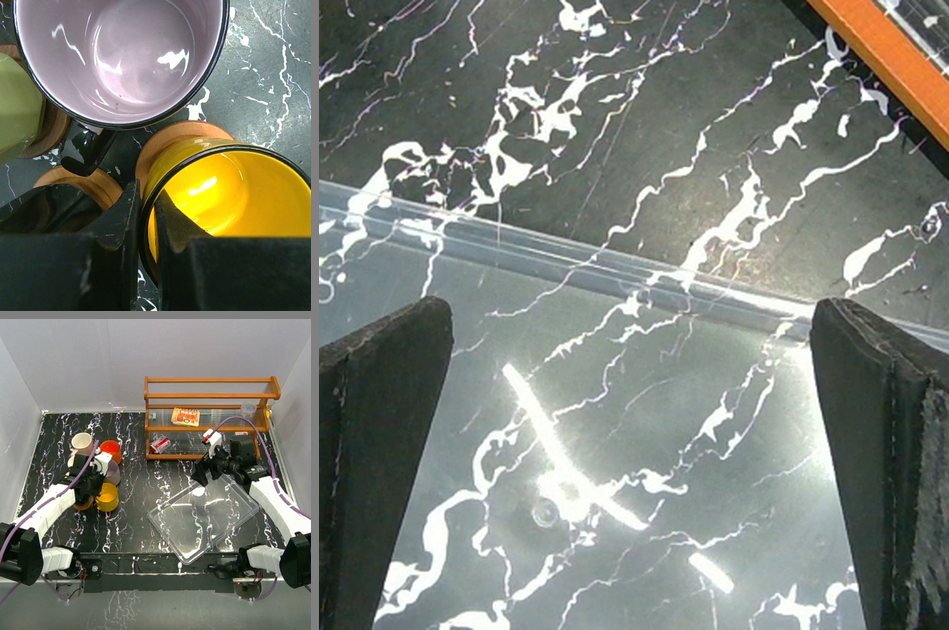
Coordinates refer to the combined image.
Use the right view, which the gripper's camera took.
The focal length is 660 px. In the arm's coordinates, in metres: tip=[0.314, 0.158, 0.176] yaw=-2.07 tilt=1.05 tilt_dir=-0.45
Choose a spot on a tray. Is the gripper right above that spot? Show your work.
Tray: at (632, 380)
Going straight down, the gripper lands at: (665, 328)
Offset right in the picture: about -0.015 m
Offset up in the picture: about -0.023 m
Picture right, in the arm's axes = (cos(yaw), sin(yaw)) = (cos(-2.07), sin(-2.07)) = (-0.479, -0.878)
Picture up, in the arm's axes = (-sin(yaw), cos(yaw)) = (0.878, -0.479)
Move = offset right * picture right + offset up * picture up = -0.015 * (-0.479, -0.878) + (-0.023) * (0.878, -0.479) = (-0.013, 0.024) m
Target = tip + move = (0.314, 0.158) + (-0.013, 0.024) = (0.301, 0.182) m
Distance to move = sqrt((-0.013)^2 + 0.024^2) = 0.027 m
Lined up (within 0.02 m)? 0.027 >= 0.02, so no
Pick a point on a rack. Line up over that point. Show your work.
Rack: at (933, 109)
Going straight down, the gripper lands at: (665, 328)
Offset right in the picture: about 0.119 m
Offset up in the picture: about 0.095 m
Picture right, in the arm's axes = (cos(yaw), sin(yaw)) = (cos(-2.07), sin(-2.07)) = (-0.479, -0.878)
Picture up, in the arm's axes = (-sin(yaw), cos(yaw)) = (0.878, -0.479)
Move = offset right * picture right + offset up * picture up = 0.119 * (-0.479, -0.878) + 0.095 * (0.878, -0.479) = (0.026, -0.150) m
Target = tip + move = (0.314, 0.158) + (0.026, -0.150) = (0.340, 0.008) m
Distance to move = sqrt(0.026^2 + (-0.150)^2) = 0.152 m
Lined up to begin with (within 0.02 m)? 0.152 >= 0.02, so no
